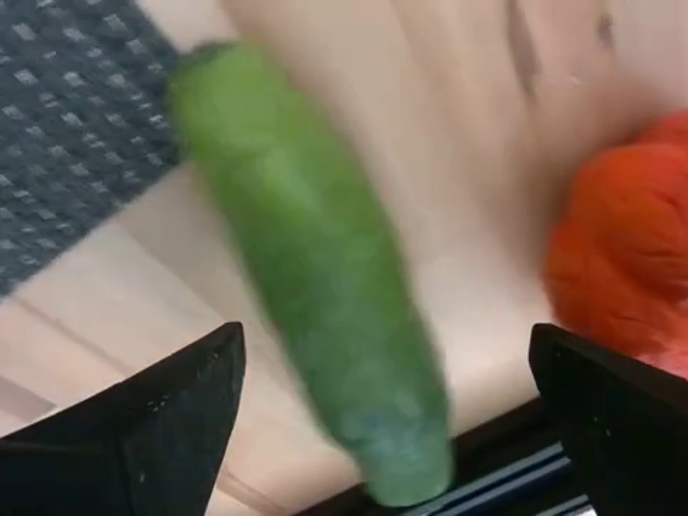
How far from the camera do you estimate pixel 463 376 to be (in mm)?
175

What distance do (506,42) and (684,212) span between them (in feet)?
0.177

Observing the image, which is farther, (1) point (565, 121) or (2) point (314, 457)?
(2) point (314, 457)

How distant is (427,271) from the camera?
143 millimetres

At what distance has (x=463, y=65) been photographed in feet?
0.358

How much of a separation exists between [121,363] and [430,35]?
12.6 cm

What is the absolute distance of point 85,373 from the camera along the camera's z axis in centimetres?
14.2

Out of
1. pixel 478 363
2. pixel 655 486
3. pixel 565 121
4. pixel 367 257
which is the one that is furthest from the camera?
pixel 478 363

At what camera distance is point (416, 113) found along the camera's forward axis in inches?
4.48

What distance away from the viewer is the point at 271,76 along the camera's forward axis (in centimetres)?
8.3

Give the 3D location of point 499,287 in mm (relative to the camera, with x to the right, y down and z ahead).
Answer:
(51, 10, 152)

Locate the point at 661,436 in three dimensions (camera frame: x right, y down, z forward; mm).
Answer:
(48, 27, 68)

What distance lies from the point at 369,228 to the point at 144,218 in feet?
0.196

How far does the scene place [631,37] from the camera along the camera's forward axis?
11.2cm

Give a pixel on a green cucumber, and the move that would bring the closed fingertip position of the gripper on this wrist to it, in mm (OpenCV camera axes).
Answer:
(311, 287), offset (-18, -14, -16)

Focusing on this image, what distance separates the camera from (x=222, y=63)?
7.9cm

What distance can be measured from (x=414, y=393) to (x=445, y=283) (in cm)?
4.6

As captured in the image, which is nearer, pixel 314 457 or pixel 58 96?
pixel 58 96

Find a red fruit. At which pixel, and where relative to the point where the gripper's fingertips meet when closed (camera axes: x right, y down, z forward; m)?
(670, 271), offset (0.057, -0.017, -0.012)
